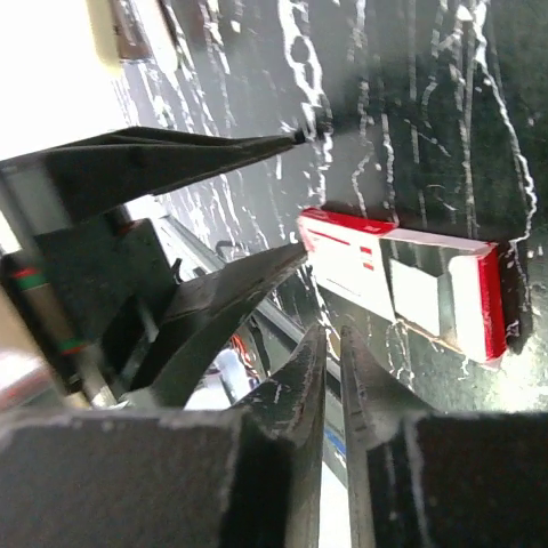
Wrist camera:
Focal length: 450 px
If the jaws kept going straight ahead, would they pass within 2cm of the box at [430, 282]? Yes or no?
no
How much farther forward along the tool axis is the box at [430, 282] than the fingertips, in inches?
around 0.7in
